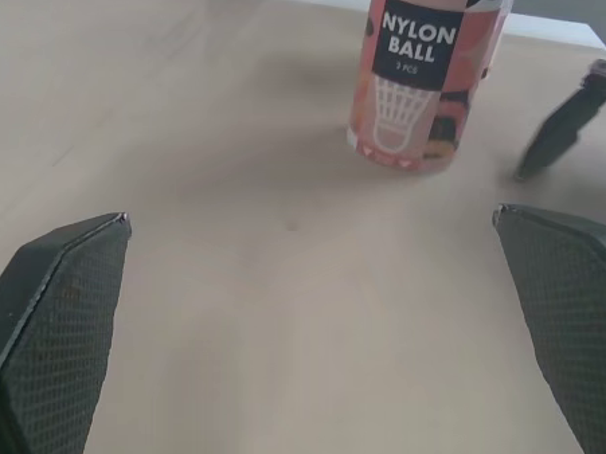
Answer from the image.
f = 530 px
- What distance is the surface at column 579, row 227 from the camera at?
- Approximately 8.1 centimeters
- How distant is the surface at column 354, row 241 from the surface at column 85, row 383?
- Approximately 20.9 centimeters
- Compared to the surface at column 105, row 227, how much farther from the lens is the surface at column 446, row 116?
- Approximately 22.1 centimeters
